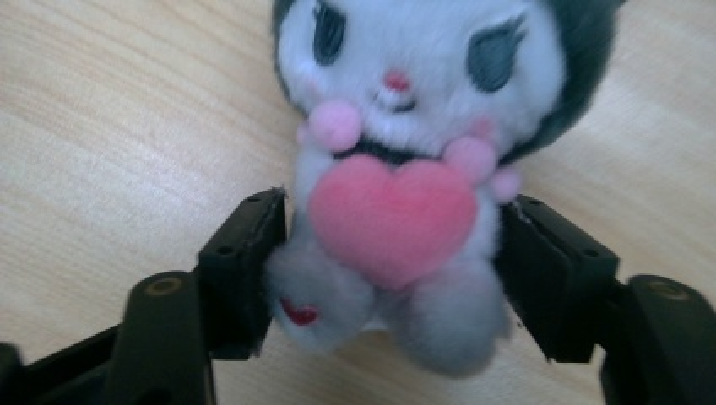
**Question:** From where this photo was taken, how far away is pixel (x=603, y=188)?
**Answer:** Close to 11.4cm.

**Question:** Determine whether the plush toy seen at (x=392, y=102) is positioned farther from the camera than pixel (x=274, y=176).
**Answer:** No.

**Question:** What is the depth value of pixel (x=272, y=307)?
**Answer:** Pixel (x=272, y=307) sits about 6.8cm away.

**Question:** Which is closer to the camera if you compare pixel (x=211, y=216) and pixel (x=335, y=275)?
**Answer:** Should be pixel (x=335, y=275).

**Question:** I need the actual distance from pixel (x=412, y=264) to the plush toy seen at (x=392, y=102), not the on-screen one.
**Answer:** Best guess: 3.0cm.

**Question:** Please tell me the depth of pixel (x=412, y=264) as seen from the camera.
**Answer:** I'd say 6.5cm.

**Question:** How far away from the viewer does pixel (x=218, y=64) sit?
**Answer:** 11.1cm from the camera.

